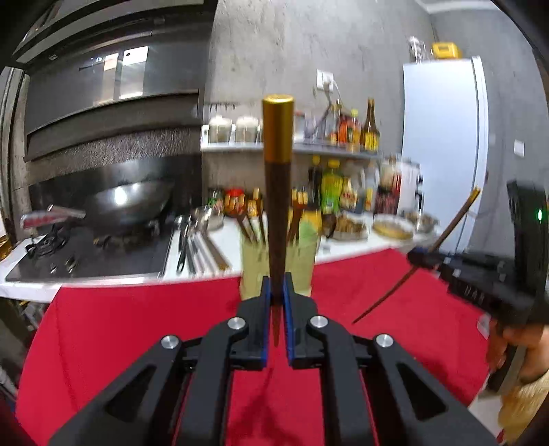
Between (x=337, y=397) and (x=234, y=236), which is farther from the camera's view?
(x=234, y=236)

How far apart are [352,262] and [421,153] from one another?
0.84 metres

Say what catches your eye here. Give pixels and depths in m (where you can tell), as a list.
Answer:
- condiment bottles [343,130]: 0.800 m
- wok [126,202]

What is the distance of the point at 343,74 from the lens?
75.6 centimetres

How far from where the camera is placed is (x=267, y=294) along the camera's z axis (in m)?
0.10

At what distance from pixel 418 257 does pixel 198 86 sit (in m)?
0.79

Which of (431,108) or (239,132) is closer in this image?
(239,132)

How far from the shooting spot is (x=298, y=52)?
2.171ft

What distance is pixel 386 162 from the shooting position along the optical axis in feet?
2.74

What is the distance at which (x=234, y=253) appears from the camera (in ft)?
1.86

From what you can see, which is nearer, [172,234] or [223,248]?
[223,248]

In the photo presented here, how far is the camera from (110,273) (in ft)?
1.32

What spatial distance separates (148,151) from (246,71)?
489 millimetres

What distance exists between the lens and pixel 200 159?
0.74 meters

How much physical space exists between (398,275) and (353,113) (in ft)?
2.23

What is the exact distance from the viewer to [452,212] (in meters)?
0.75

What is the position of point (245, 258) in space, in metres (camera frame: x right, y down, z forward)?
(-0.047, 0.047, 0.349)

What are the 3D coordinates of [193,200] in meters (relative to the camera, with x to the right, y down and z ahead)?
(-0.317, -0.121, 0.785)
